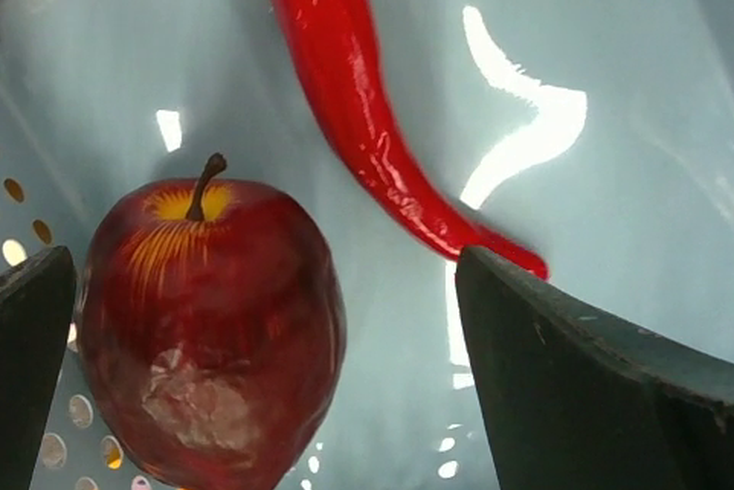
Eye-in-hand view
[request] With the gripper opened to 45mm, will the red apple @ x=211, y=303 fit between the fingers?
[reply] No
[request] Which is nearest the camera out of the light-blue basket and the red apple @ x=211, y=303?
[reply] red apple
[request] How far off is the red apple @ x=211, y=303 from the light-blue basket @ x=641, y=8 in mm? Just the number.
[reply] 139
